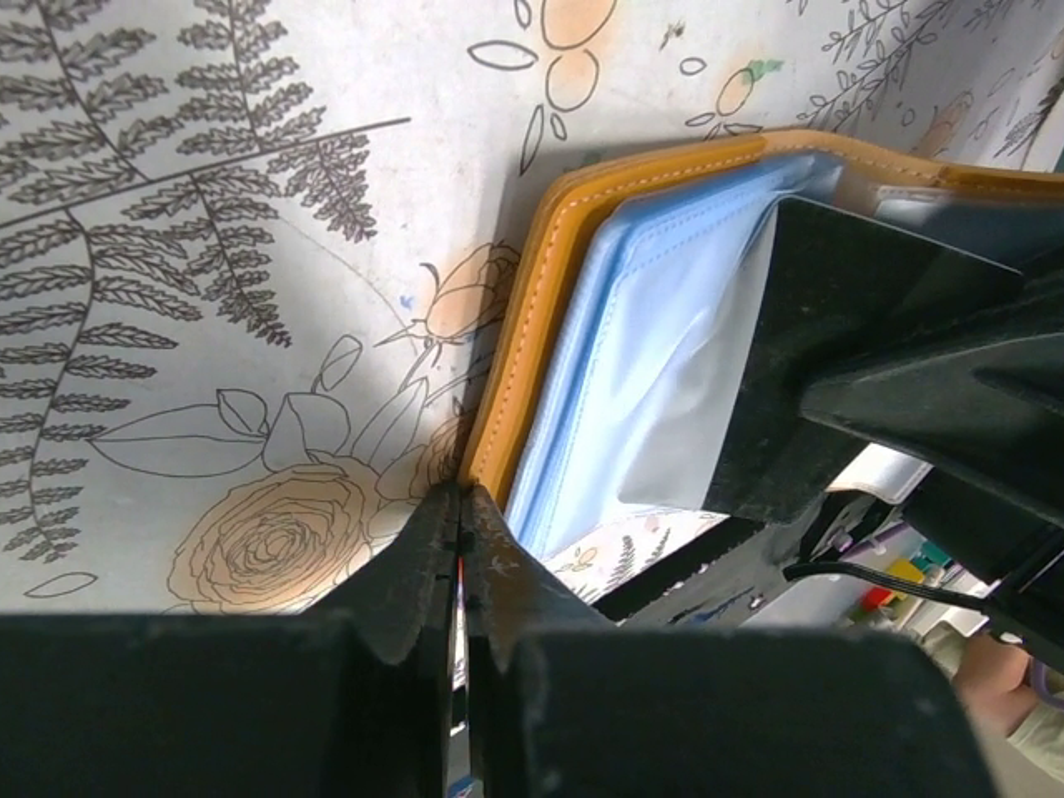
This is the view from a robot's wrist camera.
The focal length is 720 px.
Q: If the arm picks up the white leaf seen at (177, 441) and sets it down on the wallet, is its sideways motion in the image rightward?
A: yes
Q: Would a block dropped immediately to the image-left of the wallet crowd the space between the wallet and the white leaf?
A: yes
